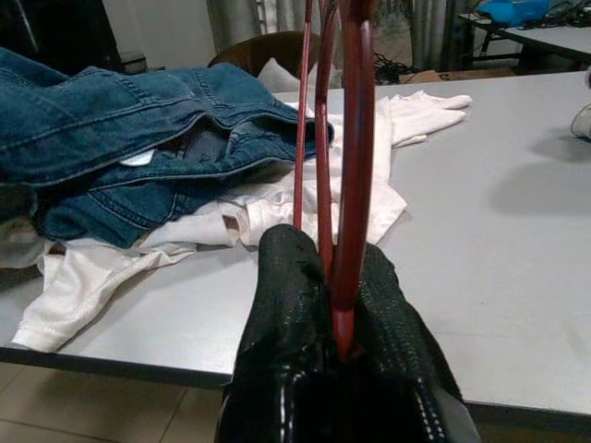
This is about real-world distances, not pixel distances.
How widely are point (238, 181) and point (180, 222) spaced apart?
0.074 meters

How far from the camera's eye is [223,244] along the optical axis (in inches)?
12.25

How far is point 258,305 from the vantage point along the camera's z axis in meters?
0.066

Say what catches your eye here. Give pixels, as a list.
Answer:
- red wire [353,138]

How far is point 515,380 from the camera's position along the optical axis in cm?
18.9

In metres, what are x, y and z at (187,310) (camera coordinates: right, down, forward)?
(-0.075, 0.064, 0.258)

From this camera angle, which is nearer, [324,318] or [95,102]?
[324,318]

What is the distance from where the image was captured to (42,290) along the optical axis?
292 mm

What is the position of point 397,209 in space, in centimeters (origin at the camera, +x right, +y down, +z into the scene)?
(8.9, -0.8, 32.4)

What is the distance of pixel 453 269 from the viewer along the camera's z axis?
26.5cm

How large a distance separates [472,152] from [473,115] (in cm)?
14.5

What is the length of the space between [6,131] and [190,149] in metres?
0.131

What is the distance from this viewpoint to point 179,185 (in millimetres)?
308

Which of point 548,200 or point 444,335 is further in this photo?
point 548,200

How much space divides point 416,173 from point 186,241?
0.815 ft

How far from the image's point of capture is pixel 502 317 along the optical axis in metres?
0.224

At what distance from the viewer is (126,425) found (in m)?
0.952

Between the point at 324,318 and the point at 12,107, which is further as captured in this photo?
the point at 12,107
